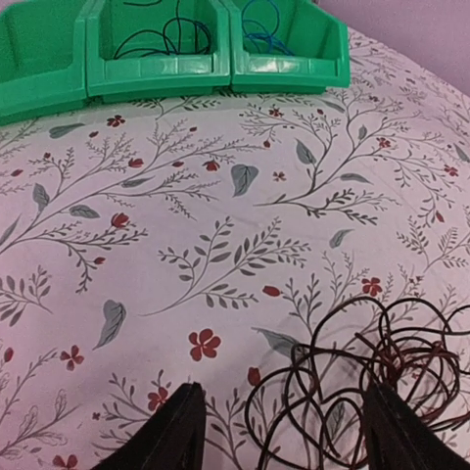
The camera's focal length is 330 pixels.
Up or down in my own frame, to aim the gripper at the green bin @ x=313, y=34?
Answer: up
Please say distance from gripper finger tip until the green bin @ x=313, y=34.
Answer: approx. 36.2cm
